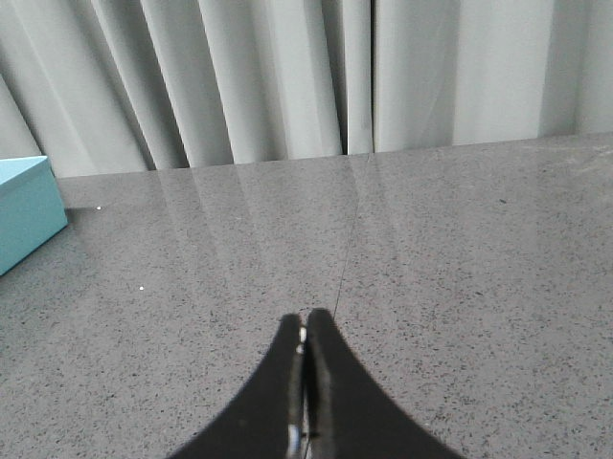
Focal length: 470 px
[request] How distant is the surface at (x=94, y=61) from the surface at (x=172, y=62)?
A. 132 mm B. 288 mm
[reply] A
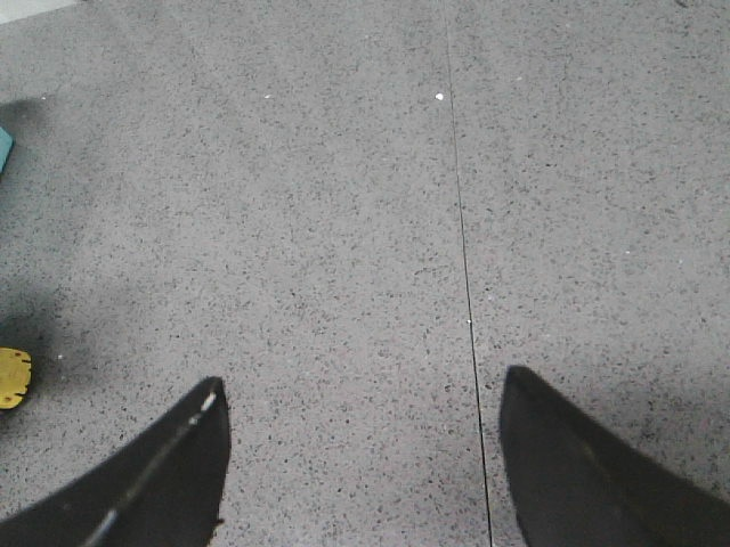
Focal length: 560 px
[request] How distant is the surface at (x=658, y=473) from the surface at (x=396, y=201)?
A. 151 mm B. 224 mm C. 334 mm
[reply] C
